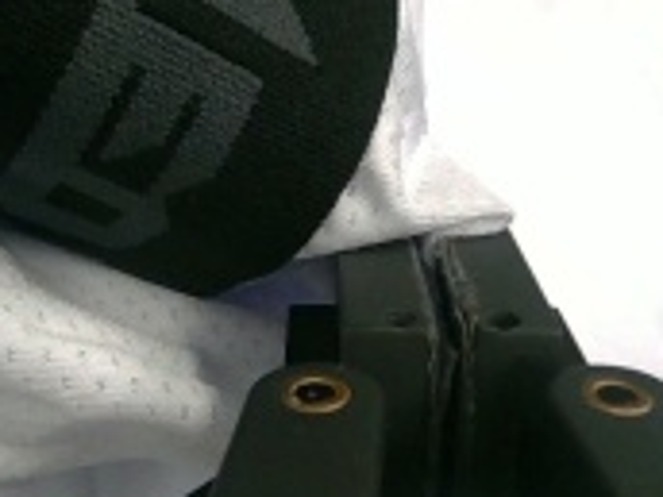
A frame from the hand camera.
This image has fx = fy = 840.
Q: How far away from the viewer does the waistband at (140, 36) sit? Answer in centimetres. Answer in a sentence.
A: The depth of the waistband at (140, 36) is 8.0 centimetres.
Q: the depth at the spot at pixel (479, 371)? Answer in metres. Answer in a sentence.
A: The range from the camera to the spot at pixel (479, 371) is 0.081 metres.
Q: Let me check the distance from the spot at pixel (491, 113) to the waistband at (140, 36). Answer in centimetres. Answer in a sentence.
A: The waistband at (140, 36) lies at a distance from the spot at pixel (491, 113) of about 11.2 centimetres.
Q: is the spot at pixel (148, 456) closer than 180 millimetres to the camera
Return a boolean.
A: True
